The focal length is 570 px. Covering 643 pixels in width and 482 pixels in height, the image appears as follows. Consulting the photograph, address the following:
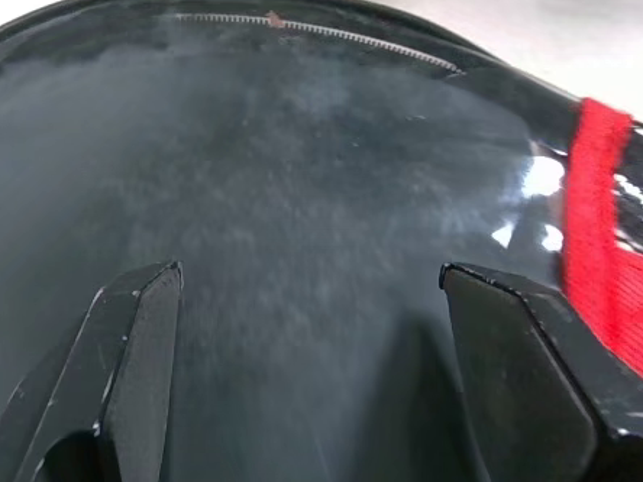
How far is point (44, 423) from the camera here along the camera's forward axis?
0.058 metres

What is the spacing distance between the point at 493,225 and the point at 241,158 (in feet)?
0.206

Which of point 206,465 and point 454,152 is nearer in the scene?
point 206,465

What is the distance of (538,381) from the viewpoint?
74 mm

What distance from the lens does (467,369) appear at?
10.2 cm

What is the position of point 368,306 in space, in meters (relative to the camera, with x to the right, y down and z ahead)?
(0.009, 0.013, 0.120)

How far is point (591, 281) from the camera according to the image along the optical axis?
123 mm

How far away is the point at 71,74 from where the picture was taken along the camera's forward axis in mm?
159

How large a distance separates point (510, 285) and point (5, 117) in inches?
5.27

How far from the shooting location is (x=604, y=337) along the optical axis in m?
0.113

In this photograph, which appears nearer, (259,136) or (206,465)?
(206,465)

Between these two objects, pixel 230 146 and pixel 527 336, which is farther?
pixel 230 146

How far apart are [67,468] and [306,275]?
0.072m

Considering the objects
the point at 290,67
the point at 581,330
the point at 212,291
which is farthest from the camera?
the point at 290,67

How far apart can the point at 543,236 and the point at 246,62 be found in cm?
9.6

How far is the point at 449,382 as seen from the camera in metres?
0.110

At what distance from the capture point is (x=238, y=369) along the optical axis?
0.362 feet

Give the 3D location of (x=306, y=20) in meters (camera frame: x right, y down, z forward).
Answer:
(-0.005, -0.069, 0.177)

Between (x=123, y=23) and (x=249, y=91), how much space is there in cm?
4.8

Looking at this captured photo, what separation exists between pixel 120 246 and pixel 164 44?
76 millimetres

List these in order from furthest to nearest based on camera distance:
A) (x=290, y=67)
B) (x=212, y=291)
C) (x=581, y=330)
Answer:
(x=290, y=67) > (x=212, y=291) > (x=581, y=330)

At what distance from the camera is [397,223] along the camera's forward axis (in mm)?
134

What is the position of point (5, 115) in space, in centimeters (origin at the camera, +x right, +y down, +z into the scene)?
(-8.6, -3.4, 14.7)
